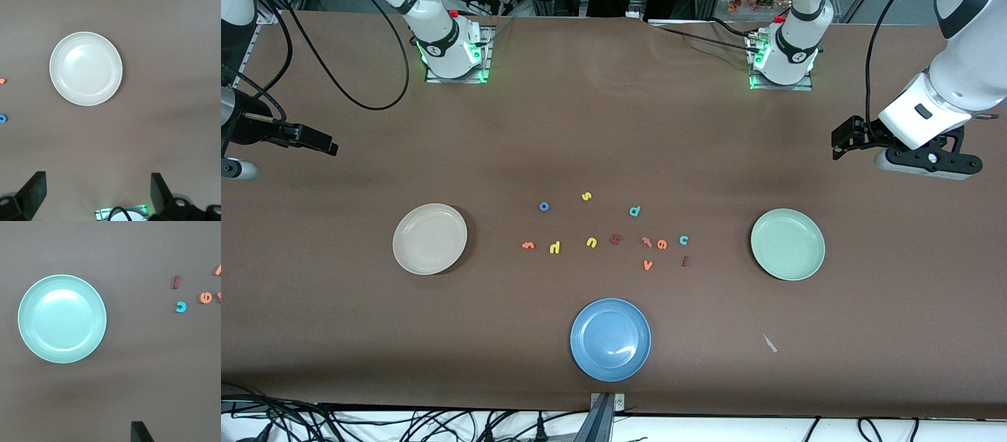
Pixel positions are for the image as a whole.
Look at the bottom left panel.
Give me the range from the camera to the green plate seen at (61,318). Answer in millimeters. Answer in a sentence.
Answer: From where the picture was taken, the green plate seen at (61,318) is about 547 millimeters away.
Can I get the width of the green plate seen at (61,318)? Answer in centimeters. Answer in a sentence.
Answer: The breadth of the green plate seen at (61,318) is about 19.8 centimeters.
